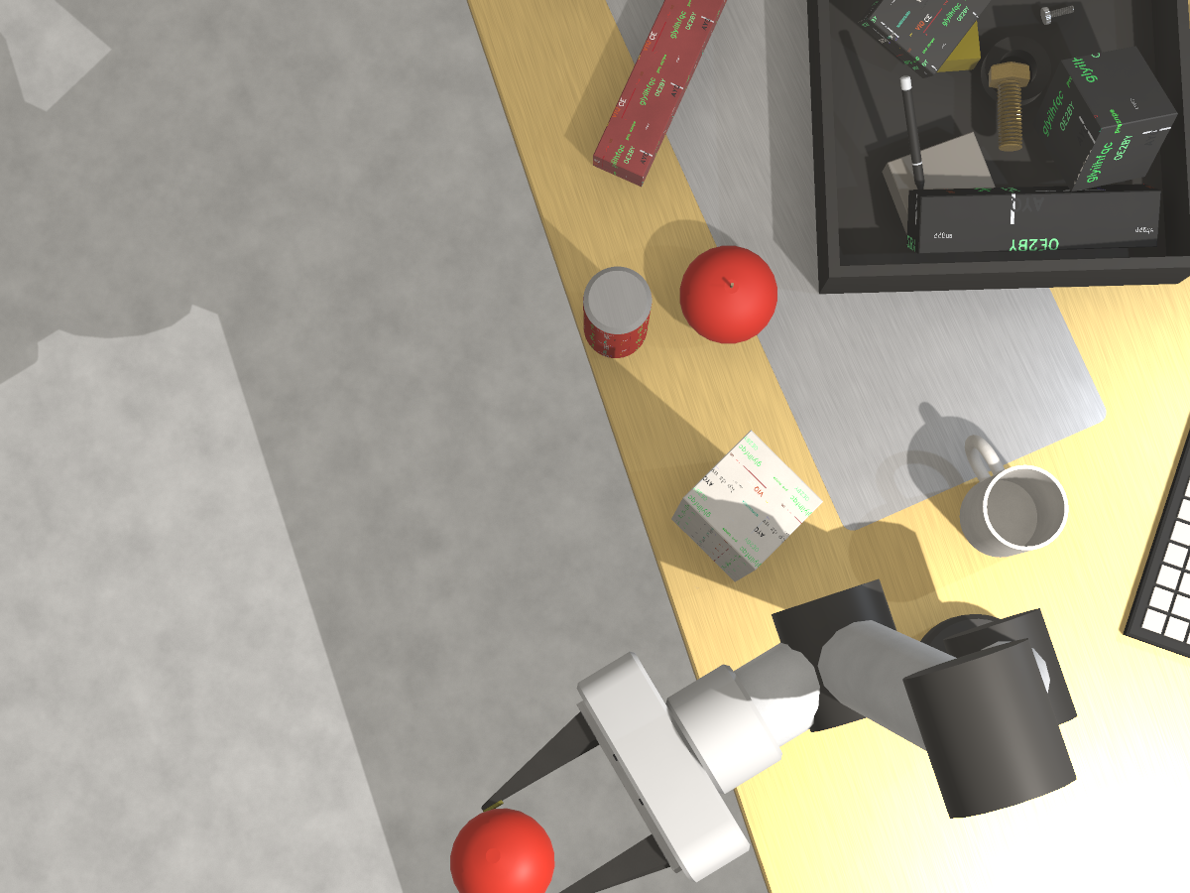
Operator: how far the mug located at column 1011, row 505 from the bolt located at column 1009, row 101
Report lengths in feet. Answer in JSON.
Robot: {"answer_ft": 1.1}
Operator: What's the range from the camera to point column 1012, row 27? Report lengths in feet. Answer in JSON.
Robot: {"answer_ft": 5.8}
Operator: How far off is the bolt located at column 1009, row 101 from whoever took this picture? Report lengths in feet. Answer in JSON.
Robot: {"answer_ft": 5.6}
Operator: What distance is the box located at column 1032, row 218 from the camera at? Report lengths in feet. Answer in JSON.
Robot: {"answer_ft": 5.5}
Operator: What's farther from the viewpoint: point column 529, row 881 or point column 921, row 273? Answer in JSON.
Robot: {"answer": "point column 921, row 273"}
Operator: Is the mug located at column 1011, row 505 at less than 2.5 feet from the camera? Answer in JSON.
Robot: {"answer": false}
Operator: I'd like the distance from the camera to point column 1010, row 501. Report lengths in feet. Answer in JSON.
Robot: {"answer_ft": 5.6}
